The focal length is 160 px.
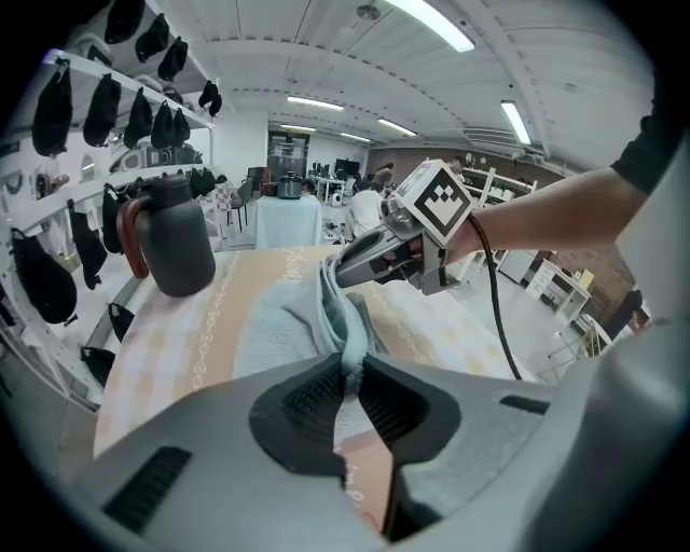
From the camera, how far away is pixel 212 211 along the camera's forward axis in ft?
5.100

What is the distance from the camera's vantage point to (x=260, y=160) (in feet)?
13.122

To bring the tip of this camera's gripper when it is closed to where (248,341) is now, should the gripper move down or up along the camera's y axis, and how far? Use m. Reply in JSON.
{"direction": "down", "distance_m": 0.037}

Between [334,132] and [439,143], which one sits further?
[334,132]

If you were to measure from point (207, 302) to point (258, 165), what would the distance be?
560.2cm

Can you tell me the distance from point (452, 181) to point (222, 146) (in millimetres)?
5879

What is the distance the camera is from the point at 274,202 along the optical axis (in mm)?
1433

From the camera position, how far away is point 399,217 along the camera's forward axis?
177mm

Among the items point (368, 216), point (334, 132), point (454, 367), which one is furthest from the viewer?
point (334, 132)

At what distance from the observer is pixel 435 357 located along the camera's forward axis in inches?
8.96

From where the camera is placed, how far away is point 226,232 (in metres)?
2.224

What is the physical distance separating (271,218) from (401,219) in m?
1.585

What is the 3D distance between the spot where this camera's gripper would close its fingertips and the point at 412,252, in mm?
123

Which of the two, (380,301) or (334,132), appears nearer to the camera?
(380,301)

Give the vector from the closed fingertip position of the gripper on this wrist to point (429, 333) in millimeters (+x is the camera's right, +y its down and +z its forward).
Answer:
(143, 57, 159)

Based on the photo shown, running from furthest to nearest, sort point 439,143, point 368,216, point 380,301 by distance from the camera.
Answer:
point 439,143 → point 368,216 → point 380,301

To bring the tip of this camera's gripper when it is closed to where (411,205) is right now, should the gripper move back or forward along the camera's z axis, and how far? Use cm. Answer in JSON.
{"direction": "forward", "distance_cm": 3.6}

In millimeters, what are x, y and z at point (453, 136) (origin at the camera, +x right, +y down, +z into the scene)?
(2915, -3750, 3173)

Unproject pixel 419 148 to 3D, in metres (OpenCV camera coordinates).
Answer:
(2.317, -3.963, 4.146)

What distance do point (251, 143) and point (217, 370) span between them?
229.53 inches

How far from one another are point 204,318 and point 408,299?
1.296ft

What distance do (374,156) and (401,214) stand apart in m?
6.708

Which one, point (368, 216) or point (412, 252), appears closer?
point (412, 252)

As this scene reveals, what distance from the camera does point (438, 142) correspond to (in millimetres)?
3687

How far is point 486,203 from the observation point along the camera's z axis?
2833mm

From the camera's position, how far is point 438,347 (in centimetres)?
24.3

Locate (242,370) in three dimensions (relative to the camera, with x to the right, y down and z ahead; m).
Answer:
(-0.125, 0.116, 0.158)
